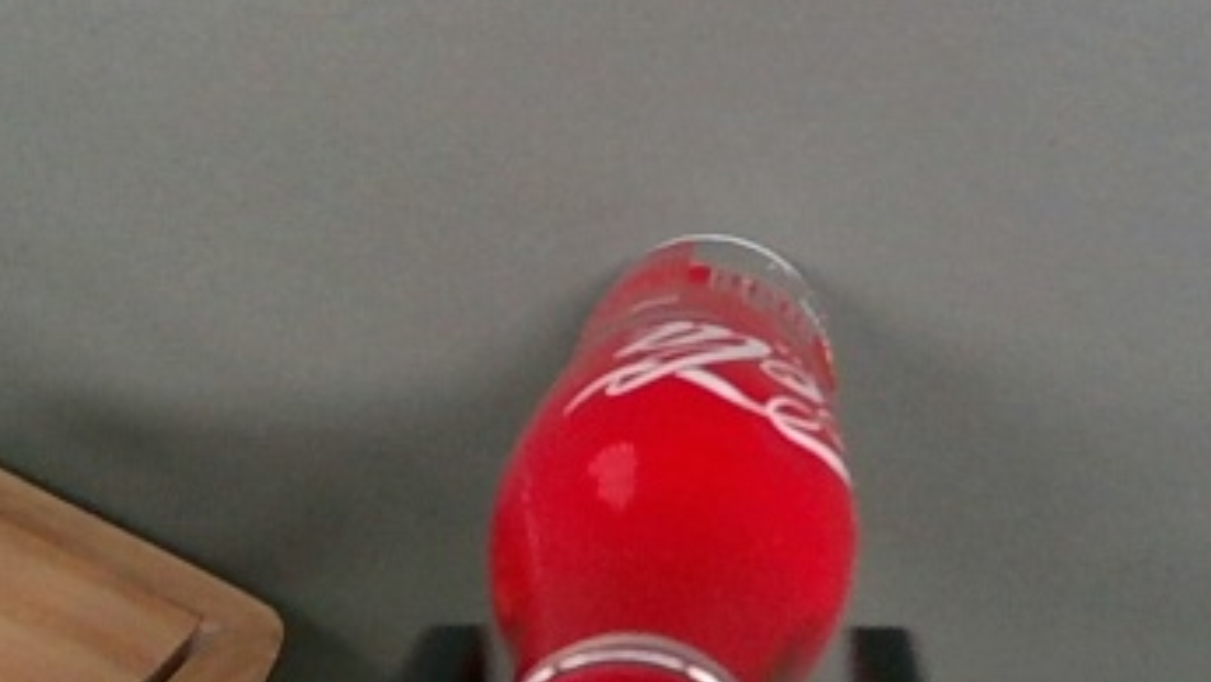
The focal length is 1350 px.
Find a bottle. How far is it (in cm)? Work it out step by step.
Pixel: (673, 522)
Edge pixels: (496, 595), (812, 658)
Size in pixels = sqrt((812 - 496)^2 + (658 - 595)^2) = 322 px
Physical size ≈ 3.8 cm
Depth = focal length * physical size / size in pixels = 1350 * 3.8 / 322 = 15.9 cm
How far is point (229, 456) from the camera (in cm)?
30.2
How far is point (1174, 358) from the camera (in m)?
0.298
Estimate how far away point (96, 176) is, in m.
0.293
